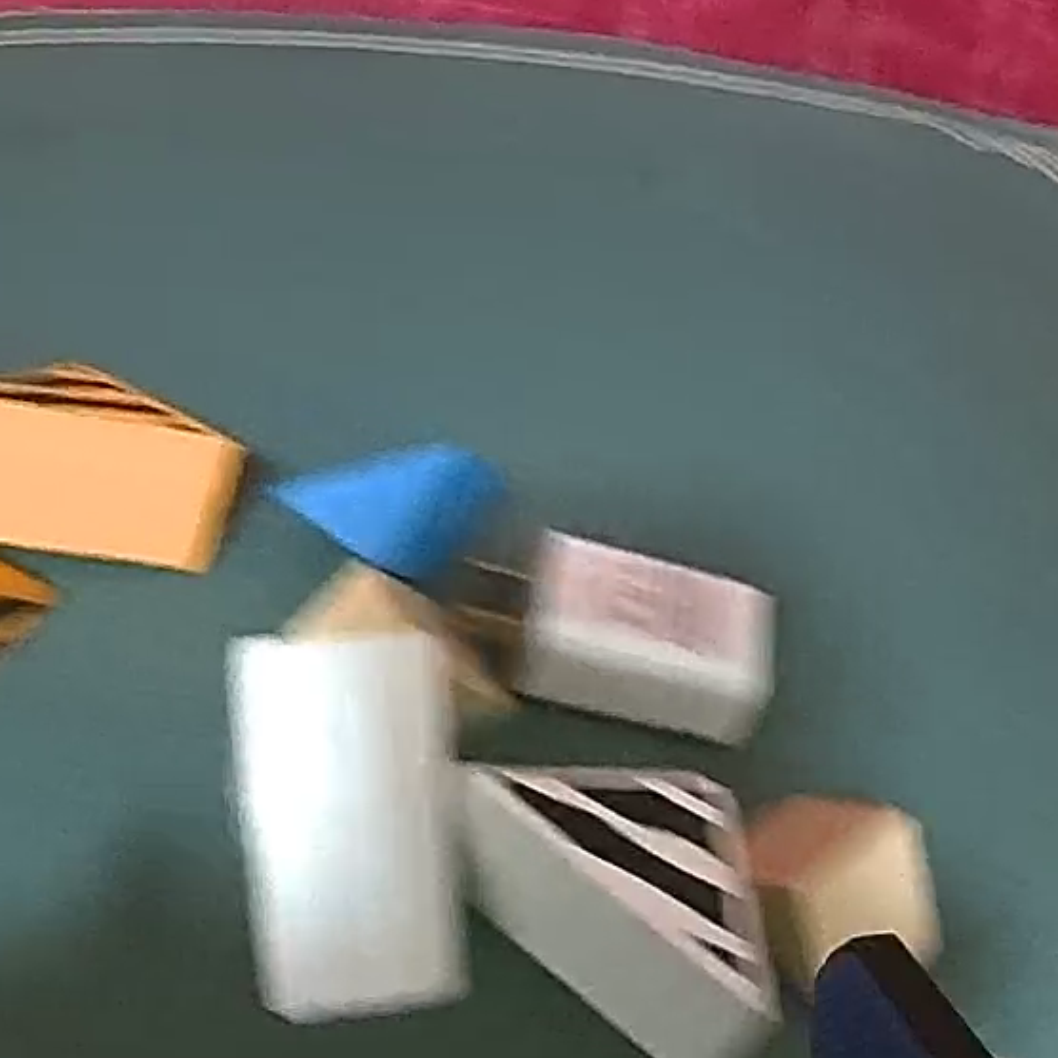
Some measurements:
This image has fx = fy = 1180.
Input: If the white block located at (351,819) were moved slightly leftward in the frame, would it get farther from the striped wedge located at (626,895) in the image?
Output: yes
Input: Suppose the camera faces due south. Is the white block located at (351,819) on the west or east side of the striped wedge located at (626,895)?
Output: east
